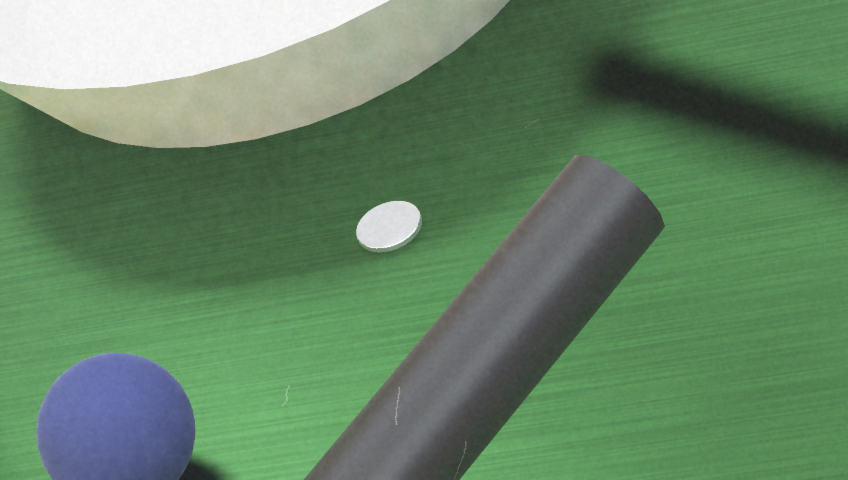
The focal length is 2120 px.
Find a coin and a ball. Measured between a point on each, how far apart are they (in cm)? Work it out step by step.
Coin: at (389, 226), depth ≈ 59.1 cm
Ball: at (116, 422), depth ≈ 51.7 cm
Gap across the image ≈ 8.1 cm
Depth gap = 59.1 - 51.7 = 7.4 cm
Distance = √(gap across the image² + depth gap²) = √(8.1² + 7.4²) = 11.0 cm
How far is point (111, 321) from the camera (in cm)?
60.1
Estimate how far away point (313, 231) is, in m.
0.603
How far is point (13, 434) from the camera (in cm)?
57.8
